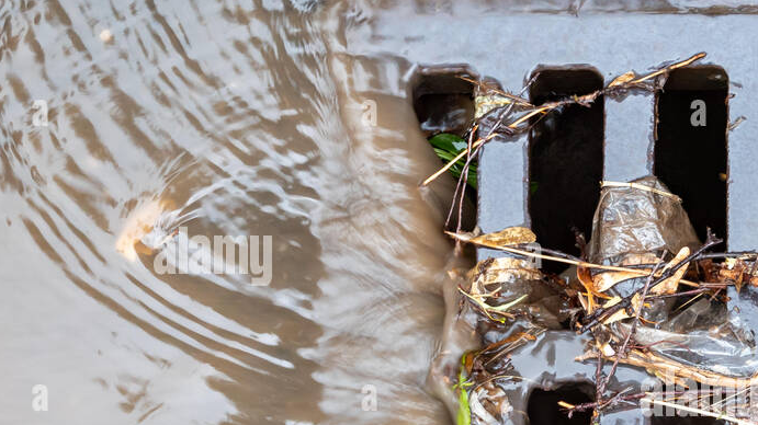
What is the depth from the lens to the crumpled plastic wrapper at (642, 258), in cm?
96.2
